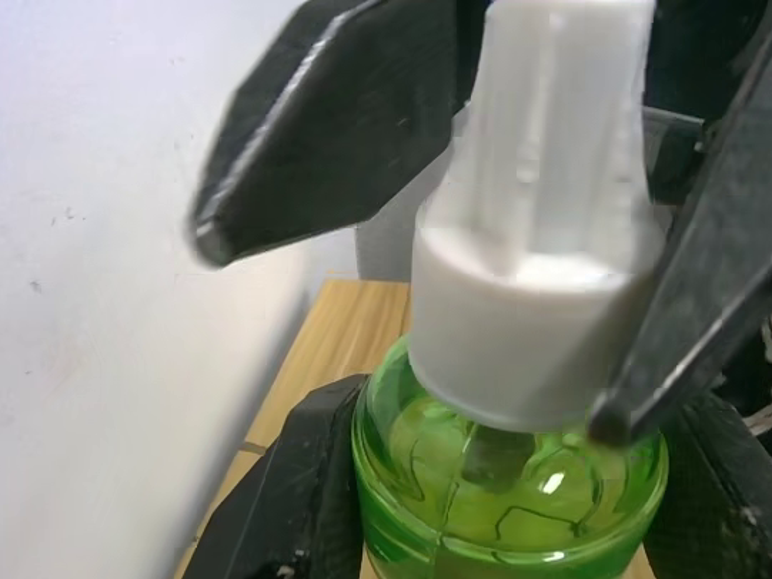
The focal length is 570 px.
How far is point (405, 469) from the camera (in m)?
0.067
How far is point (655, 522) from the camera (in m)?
0.077
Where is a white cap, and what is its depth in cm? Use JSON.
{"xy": [542, 258], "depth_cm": 5.3}
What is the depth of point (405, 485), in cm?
6.7
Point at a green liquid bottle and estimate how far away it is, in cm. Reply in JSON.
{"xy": [505, 536], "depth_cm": 6.4}
